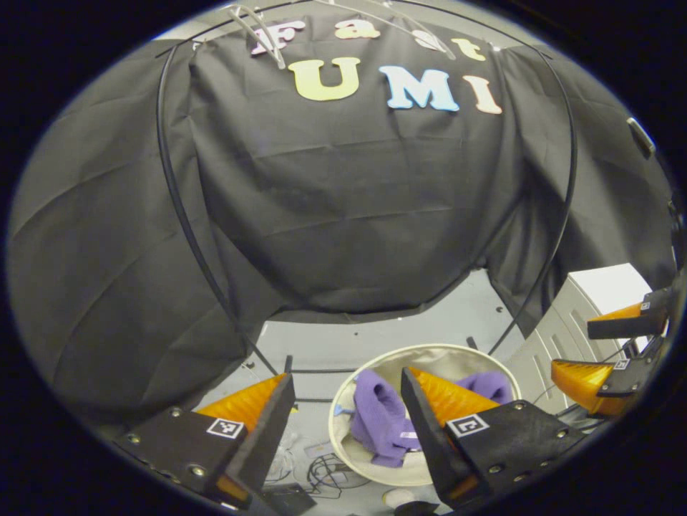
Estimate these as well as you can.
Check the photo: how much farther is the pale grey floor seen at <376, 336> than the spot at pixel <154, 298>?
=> 53.2 cm.
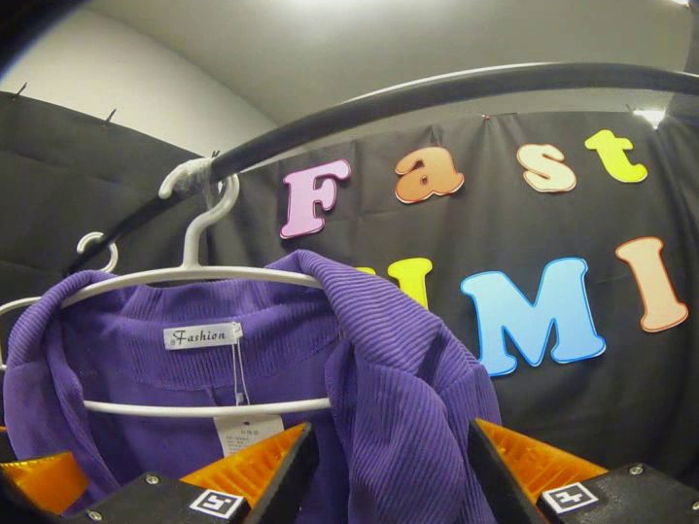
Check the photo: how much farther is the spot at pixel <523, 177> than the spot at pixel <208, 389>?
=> 63.3 cm.
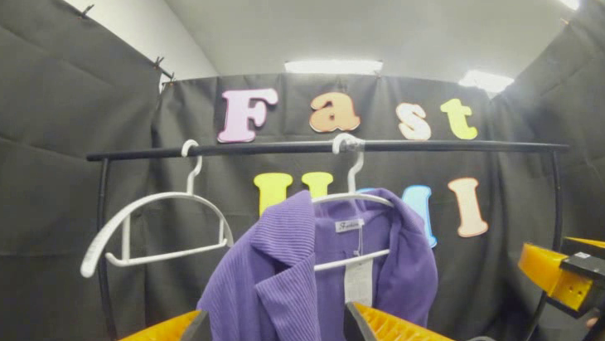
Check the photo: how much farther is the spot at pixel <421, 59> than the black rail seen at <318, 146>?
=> 212.1 cm.
